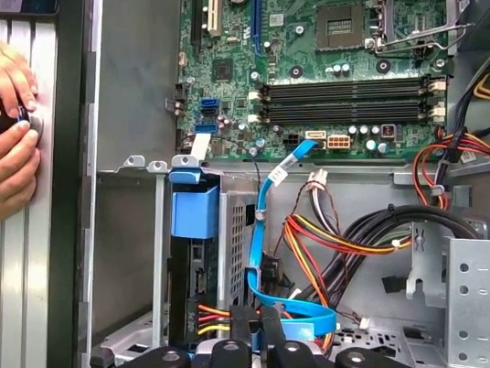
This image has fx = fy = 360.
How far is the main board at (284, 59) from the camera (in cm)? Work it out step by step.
Physical size ≈ 24.4 cm
Edges: (179, 59), (448, 59)
Size in the image = 448 - 179 = 269 px
Distance = focal length × physical size / size in the image = 360 × 24.4 / 269 = 32.7 cm
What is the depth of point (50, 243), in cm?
22.1
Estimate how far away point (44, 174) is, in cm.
44.8
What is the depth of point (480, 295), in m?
0.161
